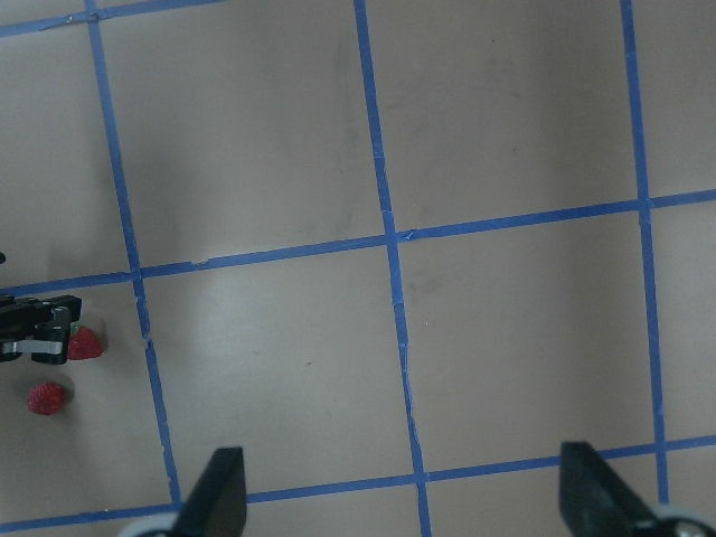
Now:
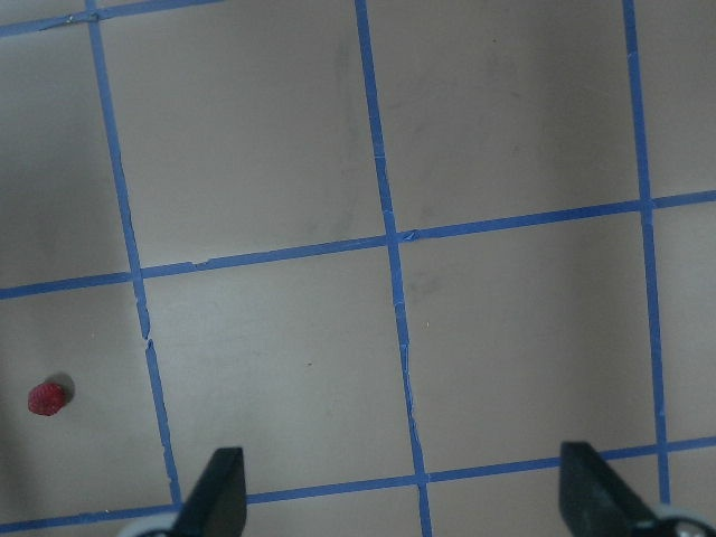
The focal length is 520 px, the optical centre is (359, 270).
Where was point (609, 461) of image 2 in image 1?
[608, 460]
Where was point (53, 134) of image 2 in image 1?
[52, 134]
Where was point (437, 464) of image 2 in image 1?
[437, 463]
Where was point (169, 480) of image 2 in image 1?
[169, 479]
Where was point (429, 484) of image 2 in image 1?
[428, 484]
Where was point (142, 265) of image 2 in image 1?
[142, 265]
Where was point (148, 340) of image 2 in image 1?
[147, 340]
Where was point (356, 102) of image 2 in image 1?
[355, 102]
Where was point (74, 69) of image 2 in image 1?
[73, 70]
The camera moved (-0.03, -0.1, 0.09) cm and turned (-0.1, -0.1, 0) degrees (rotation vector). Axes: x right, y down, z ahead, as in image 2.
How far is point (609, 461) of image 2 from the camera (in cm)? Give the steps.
In image 1: (608, 460)
Lens distortion: small
Without the rotation = (608, 460) rotated by (0.1, 0.1, 0) degrees = (609, 459)
Parallax in y = 459 − 461 = -2 px, too small to triangulate
Depth by eye ≈ 50.9 cm
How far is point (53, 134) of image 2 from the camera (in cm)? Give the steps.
In image 1: (52, 134)
Lens distortion: small
Without the rotation = (52, 134) rotated by (0.1, 0.1, 0) degrees = (53, 133)
Parallax in y = 133 − 134 = -1 px, too small to triangulate
Depth by eye ≈ 47.6 cm
